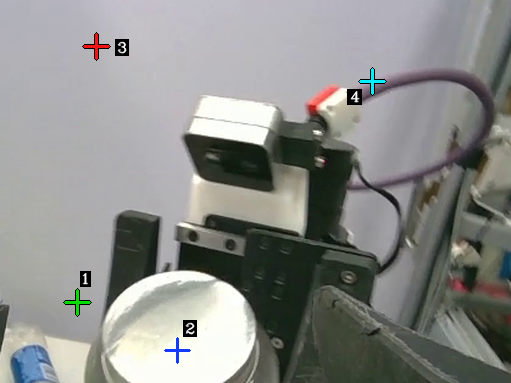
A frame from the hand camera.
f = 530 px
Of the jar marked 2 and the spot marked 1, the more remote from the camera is the spot marked 1.
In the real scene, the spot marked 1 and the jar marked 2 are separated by 760 mm, point to point.
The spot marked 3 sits 755 mm from the camera.
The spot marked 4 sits 814 mm from the camera.
